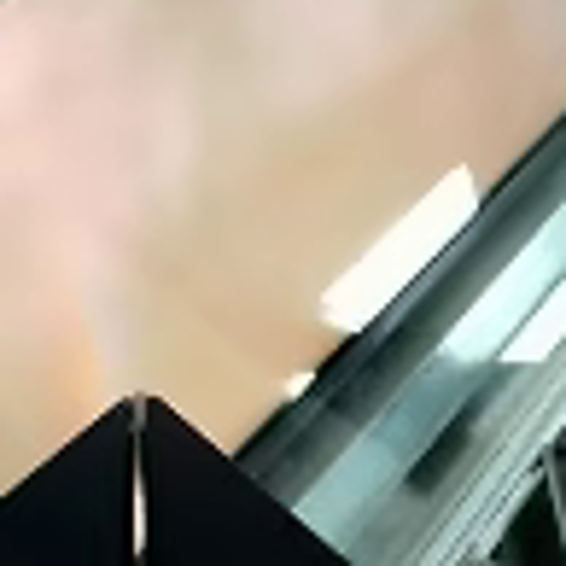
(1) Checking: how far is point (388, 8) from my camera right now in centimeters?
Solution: Point (388, 8) sits about 68.2 cm away.
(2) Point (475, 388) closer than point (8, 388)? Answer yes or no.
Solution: no
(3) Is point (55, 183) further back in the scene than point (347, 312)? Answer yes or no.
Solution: no
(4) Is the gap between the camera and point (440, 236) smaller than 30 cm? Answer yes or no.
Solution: no
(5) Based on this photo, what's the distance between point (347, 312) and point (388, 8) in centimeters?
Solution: Somewhere around 14.8 cm.
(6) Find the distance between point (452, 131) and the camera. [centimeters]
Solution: The camera is 74.9 cm from point (452, 131).
